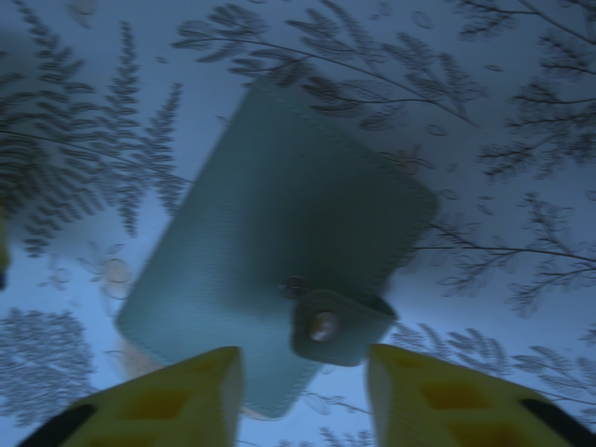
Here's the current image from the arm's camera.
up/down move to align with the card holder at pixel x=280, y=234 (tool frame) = 17 mm up.
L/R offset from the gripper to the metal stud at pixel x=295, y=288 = 3 mm left.
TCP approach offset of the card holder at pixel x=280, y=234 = 39 mm.
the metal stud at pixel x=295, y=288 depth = 124 mm.
